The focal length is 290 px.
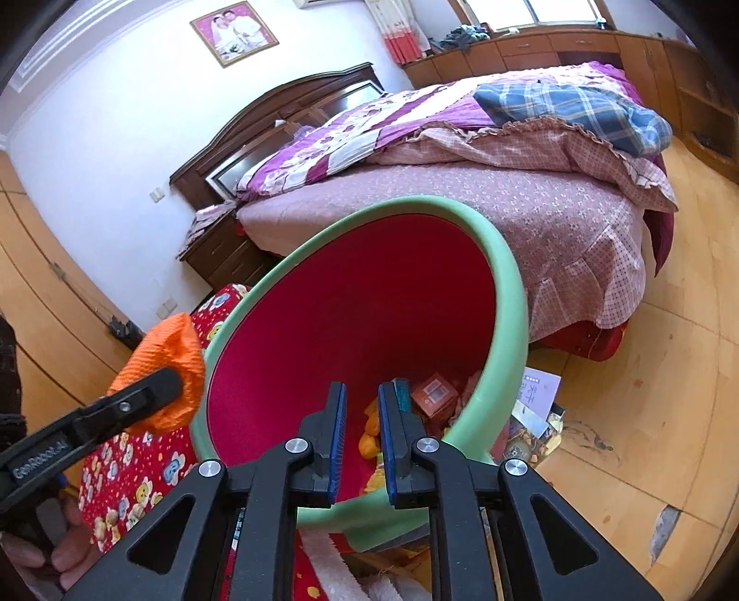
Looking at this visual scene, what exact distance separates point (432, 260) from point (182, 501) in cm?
22.3

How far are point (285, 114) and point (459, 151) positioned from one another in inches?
77.76

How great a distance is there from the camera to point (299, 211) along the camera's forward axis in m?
0.926

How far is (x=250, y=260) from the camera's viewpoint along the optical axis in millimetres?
1711

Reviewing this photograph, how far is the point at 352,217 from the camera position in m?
0.247

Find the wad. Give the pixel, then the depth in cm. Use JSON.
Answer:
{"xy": [171, 342], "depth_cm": 13.9}

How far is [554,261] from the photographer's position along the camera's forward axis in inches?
13.31

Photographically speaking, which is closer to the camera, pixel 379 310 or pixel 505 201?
pixel 379 310

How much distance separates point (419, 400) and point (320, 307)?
0.159m

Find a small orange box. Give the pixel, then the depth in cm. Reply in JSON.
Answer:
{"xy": [434, 393], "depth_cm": 32.3}

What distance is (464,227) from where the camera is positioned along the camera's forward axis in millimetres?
161

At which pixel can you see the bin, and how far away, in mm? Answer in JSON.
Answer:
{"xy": [508, 286], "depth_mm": 117}

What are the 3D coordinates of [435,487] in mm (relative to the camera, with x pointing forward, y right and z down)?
(65, 19, 46)

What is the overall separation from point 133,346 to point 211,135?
1.529m

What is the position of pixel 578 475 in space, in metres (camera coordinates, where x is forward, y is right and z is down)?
(0.406, 0.460, 0.338)

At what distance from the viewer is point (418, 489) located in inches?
2.65

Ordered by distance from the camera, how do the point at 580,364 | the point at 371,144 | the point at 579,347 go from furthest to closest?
1. the point at 371,144
2. the point at 580,364
3. the point at 579,347

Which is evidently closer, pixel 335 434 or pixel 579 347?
pixel 335 434

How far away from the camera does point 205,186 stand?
1.633m

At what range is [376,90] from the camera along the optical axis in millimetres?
2074
